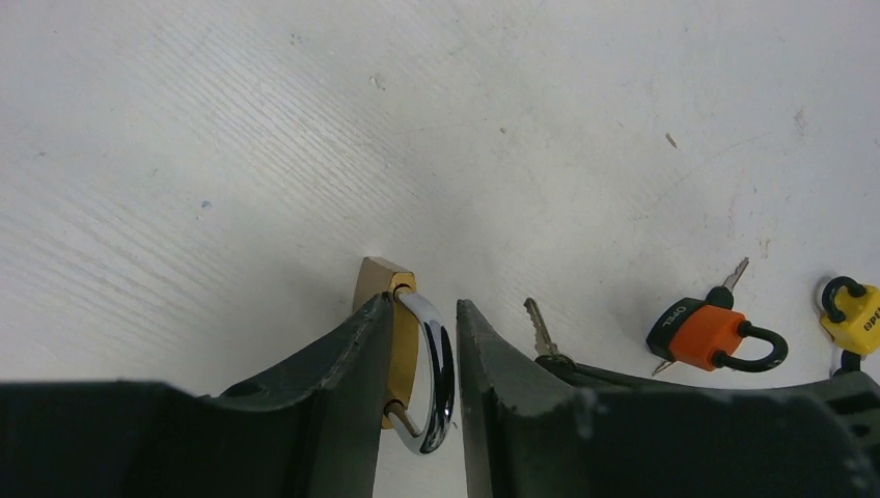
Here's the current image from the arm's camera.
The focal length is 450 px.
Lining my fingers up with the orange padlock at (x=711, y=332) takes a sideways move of 172 millimetres right.
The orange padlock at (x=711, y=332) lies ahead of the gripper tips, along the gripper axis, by 56 millimetres.
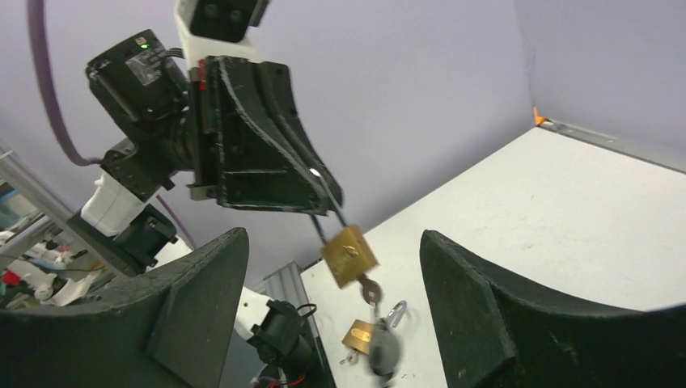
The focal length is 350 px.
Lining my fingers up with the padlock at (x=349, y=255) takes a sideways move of 8 millimetres right.
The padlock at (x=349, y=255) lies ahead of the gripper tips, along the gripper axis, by 13 millimetres.
